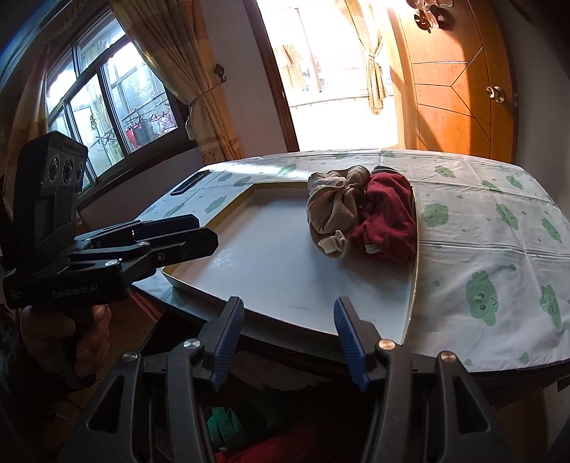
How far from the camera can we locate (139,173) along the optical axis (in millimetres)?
1103

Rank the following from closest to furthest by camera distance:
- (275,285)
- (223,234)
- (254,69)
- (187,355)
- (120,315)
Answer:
1. (187,355)
2. (275,285)
3. (223,234)
4. (254,69)
5. (120,315)

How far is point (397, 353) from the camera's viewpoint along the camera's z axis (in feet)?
0.226

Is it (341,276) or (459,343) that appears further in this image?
(341,276)

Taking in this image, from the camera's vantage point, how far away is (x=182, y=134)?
1.026 metres

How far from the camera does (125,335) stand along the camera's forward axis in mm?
1140

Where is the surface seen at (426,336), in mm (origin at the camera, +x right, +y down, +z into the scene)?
(114, 74, 141)

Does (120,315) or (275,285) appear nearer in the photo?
(275,285)

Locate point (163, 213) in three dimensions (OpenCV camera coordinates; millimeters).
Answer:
(-334, -86, 519)

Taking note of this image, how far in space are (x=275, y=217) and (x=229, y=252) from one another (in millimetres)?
91

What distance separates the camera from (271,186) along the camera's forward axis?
1.317 feet

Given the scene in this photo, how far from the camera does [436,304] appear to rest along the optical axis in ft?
0.524

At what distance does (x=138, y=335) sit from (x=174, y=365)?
1524mm

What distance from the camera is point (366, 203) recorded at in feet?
0.819

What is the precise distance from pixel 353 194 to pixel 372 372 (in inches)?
8.68

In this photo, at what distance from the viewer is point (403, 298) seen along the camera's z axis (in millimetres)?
175

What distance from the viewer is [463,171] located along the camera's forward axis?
33.2cm

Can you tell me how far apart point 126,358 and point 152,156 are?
143.9 centimetres

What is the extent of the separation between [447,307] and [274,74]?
1.163m

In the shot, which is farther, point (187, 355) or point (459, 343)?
point (459, 343)

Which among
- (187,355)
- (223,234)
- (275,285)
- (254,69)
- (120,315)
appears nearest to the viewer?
(187,355)

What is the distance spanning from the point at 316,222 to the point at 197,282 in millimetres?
165

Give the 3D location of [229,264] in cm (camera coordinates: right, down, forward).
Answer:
(-7.4, 2.4, 27.6)
